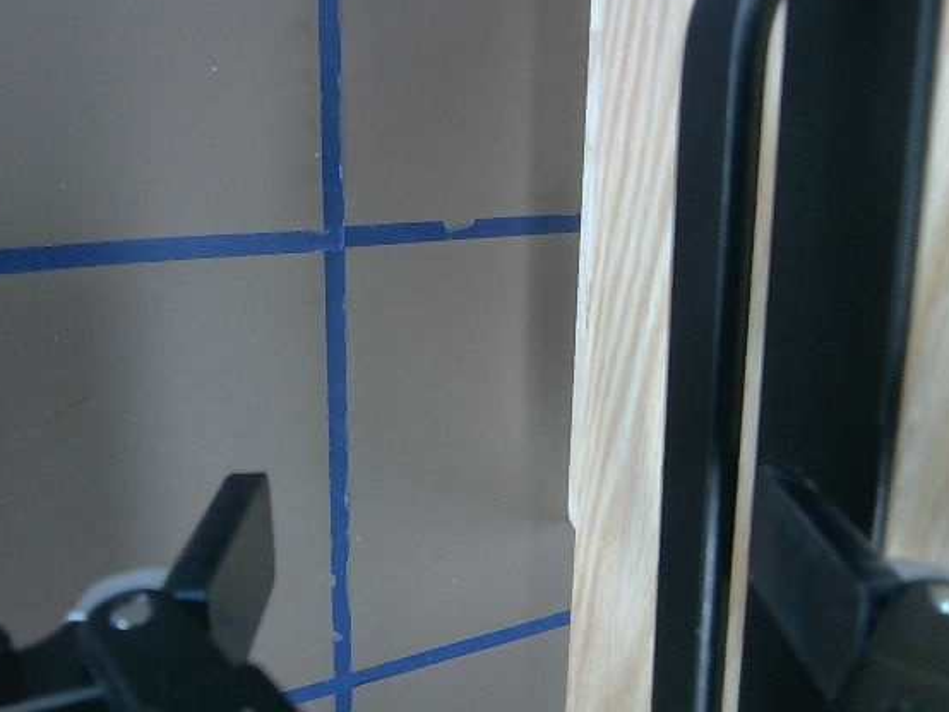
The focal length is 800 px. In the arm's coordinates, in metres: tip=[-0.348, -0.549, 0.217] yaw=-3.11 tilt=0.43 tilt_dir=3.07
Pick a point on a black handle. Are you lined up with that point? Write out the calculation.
Black handle: pixel (711, 336)
Going straight down, the gripper lands at: (284, 278)
Offset right in the image ≈ 0.016 m
Offset up in the image ≈ 0.041 m, ignoring height (the point only appears below the landing spot because of the viewpoint)
Image right, in the arm's axes = (cos(yaw), sin(yaw)) = (cos(-3.11), sin(-3.11)) = (-1.000, -0.032)
Image up, in the arm's axes = (-sin(yaw), cos(yaw)) = (0.032, -1.000)
Move = offset right · image right + offset up · image up = 0.016 · (-1.000, -0.032) + 0.041 · (0.032, -1.000) = (-0.015, -0.042) m
Goal = tip + move = (-0.348, -0.549) + (-0.015, -0.042) = (-0.363, -0.591) m
Distance to move = √((-0.015)² + (-0.042)²) = 0.045 m
Lined up (within 0.02 m)? 0.045 ≥ 0.02, so no
